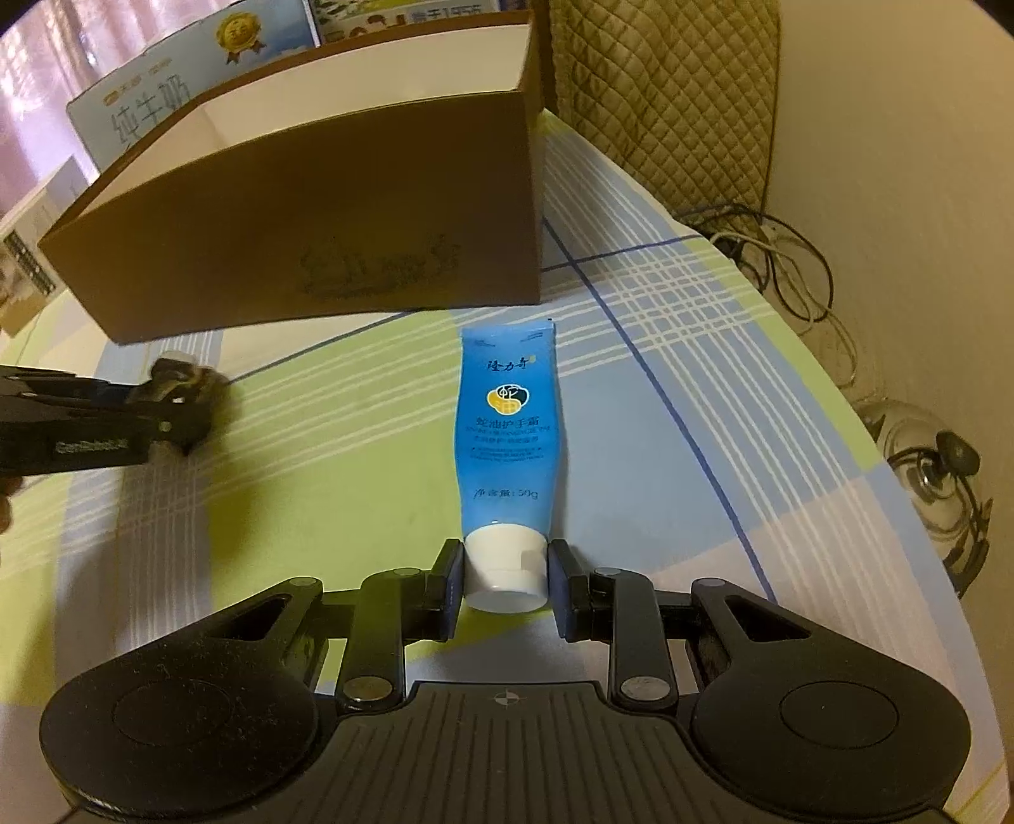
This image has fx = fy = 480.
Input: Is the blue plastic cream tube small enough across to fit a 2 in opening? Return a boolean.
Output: true
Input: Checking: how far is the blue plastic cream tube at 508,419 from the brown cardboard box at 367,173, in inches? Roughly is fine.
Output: 5
